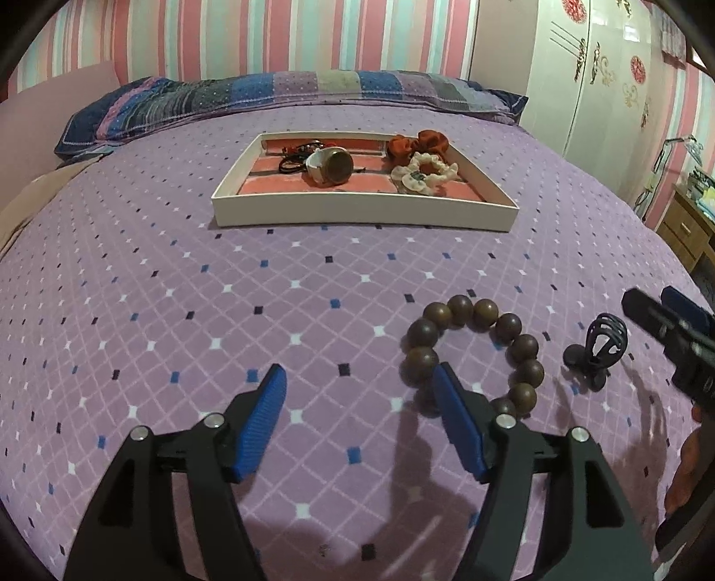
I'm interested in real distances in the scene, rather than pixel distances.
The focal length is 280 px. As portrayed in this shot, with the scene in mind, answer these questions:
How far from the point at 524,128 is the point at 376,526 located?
1540mm

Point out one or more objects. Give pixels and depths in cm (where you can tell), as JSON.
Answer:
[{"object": "wooden bead bracelet", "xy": [474, 353]}, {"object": "bed", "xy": [188, 286], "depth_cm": 19.0}, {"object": "tray", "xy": [361, 213], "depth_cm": 25.8}]

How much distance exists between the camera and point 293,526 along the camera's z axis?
89 millimetres

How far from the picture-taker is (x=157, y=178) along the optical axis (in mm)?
367

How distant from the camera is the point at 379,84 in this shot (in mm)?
846

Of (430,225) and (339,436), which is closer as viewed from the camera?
(339,436)

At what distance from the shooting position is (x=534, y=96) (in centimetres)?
88.3

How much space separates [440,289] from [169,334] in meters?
0.202

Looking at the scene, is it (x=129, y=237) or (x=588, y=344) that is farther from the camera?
(x=129, y=237)

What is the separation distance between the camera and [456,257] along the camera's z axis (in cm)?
24.1

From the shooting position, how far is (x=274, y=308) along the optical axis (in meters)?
0.182

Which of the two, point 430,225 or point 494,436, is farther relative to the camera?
point 430,225

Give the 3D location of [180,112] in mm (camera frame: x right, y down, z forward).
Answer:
(-671, -677, 718)

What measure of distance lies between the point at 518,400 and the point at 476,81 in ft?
6.069

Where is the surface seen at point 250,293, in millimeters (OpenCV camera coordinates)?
(-78, 2, 191)

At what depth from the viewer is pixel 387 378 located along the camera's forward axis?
149 mm

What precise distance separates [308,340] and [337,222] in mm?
138

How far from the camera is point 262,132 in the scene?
20.32 inches
